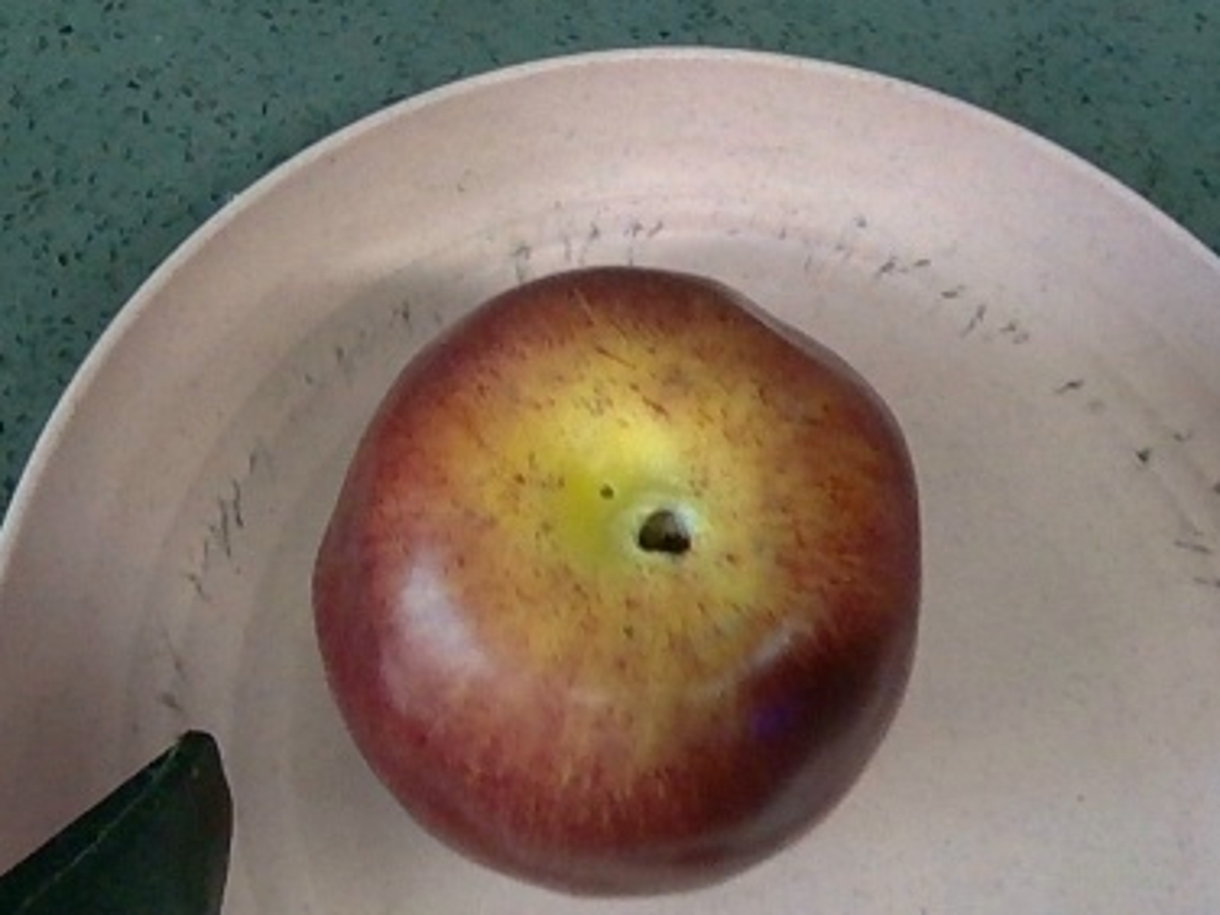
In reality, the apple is 2.7 inches wide.
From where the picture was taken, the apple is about 5.3 inches away.
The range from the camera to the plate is 8.4 inches.
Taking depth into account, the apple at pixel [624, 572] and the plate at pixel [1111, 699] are 4.5 inches apart.
